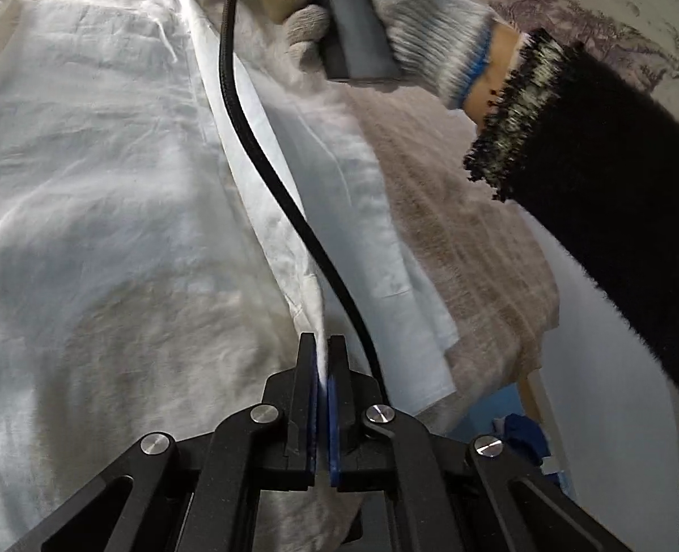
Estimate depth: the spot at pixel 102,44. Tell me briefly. That's 116 mm.
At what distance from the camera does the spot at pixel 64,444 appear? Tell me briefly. 58 mm.
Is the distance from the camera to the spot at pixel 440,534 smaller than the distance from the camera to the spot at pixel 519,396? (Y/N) Y
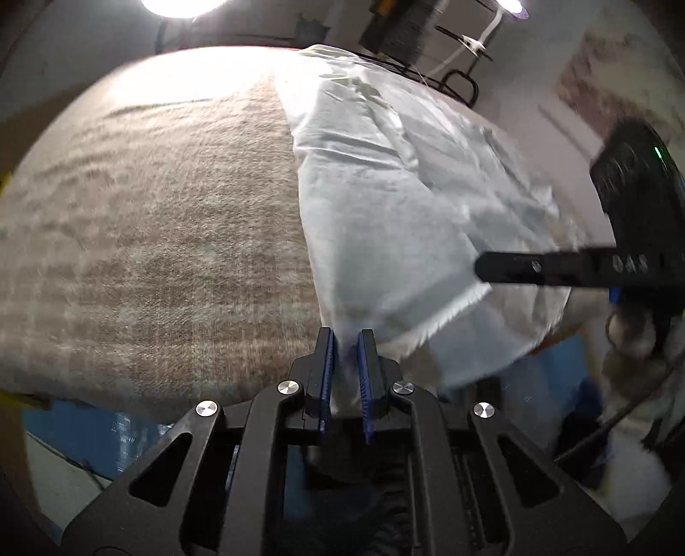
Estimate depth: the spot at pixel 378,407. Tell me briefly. That's 73 mm.
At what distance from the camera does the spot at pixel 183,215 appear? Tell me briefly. 140 mm.
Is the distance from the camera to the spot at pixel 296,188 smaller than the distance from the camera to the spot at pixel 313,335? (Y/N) N
